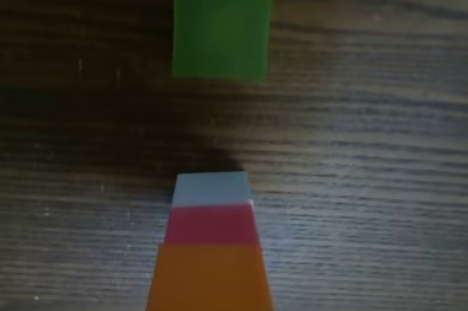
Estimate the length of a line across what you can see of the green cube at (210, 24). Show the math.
Real size ≈ 2.5 cm
Opposite edges: (174, 23), (270, 27)
Size in pixels = √((270 - 174)² + (27 - 23)²) = 96 px
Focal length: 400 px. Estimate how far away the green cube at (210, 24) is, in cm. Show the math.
Distance from the camera = focal length × real size / size in pixels = 400 × 2.5 / 96 = 10.4 cm
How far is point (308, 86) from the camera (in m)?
0.14
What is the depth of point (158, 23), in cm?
12.9
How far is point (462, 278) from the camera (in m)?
0.17
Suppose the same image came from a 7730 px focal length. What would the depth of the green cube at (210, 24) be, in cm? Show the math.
Distance from the camera = focal length × real size / size in pixels = 7730 × 2.5 / 96 = 201.3 cm
